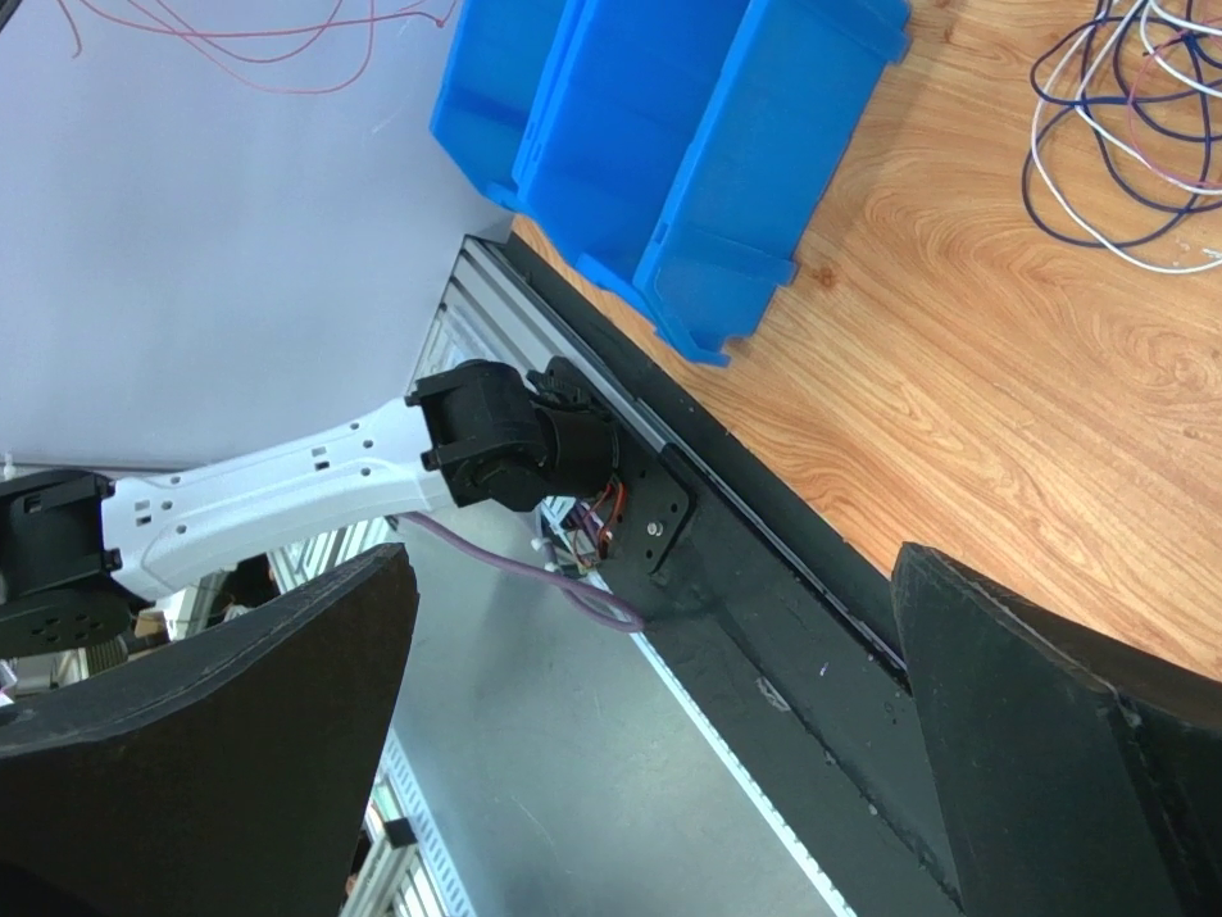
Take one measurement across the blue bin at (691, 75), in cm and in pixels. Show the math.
Physical span: about 18.8 cm
Edges: (549, 58), (822, 192)
Span in the image = sqrt((822 - 549)^2 + (192 - 58)^2) = 304 px
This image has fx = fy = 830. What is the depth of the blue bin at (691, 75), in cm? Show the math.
Distance from the camera = focal length * physical span / span in the image = 830 * 18.8 / 304 = 51.3 cm
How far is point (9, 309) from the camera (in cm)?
63.4
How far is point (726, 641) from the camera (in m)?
0.528
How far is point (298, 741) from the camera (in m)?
0.101
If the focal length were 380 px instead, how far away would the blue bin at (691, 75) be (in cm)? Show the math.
Distance from the camera = focal length * physical span / span in the image = 380 * 18.8 / 304 = 23.5 cm
